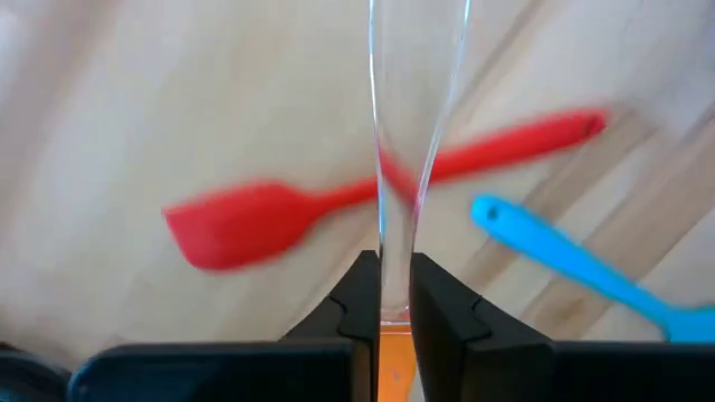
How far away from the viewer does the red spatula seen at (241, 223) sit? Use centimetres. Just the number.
17.2
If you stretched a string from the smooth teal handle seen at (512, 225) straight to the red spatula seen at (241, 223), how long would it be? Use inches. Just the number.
5.1
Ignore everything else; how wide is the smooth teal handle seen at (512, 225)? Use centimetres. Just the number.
1.6
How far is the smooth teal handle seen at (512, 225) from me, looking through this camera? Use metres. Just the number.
0.175
